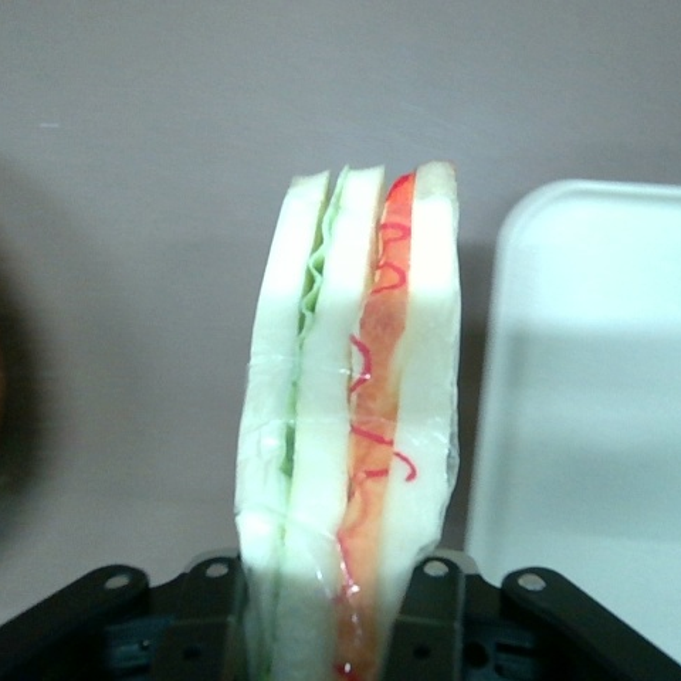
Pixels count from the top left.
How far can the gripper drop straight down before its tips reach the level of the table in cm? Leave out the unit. 12.8
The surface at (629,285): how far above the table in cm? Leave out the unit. 0.0
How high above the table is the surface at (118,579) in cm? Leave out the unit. 19.3
